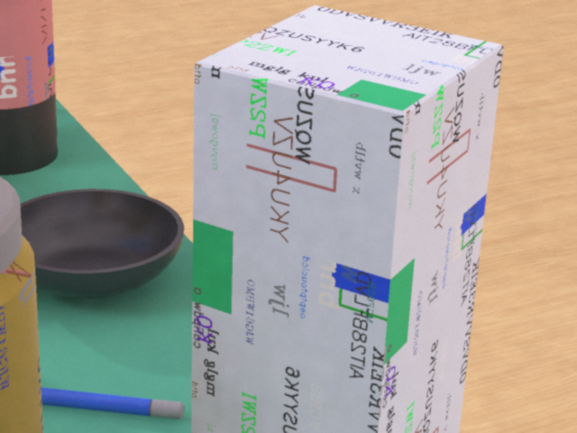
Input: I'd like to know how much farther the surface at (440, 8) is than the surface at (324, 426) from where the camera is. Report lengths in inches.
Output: 131.6
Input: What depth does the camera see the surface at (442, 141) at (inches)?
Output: 14.3
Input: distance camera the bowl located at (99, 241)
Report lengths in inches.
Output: 26.3
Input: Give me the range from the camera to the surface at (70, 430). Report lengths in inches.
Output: 20.9
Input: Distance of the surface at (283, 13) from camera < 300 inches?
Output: yep
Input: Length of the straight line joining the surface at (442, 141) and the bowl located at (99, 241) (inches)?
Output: 13.2
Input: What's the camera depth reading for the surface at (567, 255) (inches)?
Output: 94.4
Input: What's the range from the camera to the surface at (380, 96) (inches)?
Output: 13.6
